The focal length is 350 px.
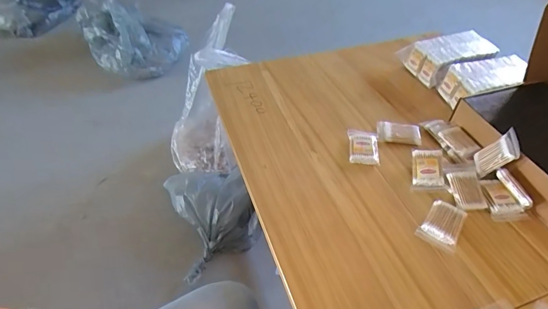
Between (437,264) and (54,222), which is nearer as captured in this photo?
(437,264)

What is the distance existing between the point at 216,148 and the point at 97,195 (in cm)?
41.3

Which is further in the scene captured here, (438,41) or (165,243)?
(165,243)

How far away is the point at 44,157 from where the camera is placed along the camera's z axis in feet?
5.009

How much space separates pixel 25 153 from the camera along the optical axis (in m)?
1.532

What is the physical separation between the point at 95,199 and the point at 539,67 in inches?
49.39

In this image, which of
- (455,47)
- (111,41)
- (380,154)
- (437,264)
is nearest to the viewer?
(437,264)

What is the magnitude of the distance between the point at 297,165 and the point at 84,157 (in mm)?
1205

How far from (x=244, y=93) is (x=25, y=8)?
1.373 m

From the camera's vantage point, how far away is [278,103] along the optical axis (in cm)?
84.8

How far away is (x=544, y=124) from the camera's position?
2.217 ft

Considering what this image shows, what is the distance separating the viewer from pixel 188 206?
3.584 feet

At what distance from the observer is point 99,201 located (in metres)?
1.156

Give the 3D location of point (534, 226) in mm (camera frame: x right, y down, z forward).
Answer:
(451, 125, 604)

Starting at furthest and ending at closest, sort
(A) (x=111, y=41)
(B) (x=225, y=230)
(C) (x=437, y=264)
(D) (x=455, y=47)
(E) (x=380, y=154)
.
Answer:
(A) (x=111, y=41) > (B) (x=225, y=230) > (D) (x=455, y=47) > (E) (x=380, y=154) > (C) (x=437, y=264)

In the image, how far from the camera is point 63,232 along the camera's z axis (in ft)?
3.736

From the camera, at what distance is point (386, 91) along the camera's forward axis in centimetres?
96.0

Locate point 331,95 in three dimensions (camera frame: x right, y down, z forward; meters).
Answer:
(0.141, -0.145, 0.870)

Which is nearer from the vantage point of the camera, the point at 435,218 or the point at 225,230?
the point at 435,218

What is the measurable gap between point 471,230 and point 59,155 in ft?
5.184

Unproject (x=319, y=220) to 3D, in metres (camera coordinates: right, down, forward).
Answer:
(0.077, 0.113, 0.603)

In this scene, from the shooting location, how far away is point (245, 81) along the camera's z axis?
2.913ft

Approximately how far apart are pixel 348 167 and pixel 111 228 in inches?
32.24
